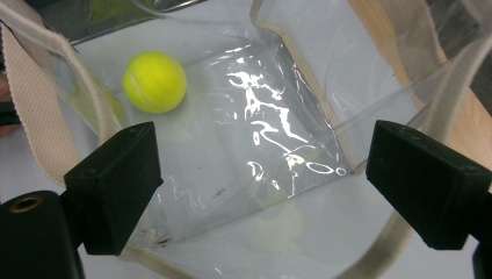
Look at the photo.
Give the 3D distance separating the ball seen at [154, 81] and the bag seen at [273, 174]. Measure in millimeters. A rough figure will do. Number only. 161
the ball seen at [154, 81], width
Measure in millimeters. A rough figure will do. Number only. 64
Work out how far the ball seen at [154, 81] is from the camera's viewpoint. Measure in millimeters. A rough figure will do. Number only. 253
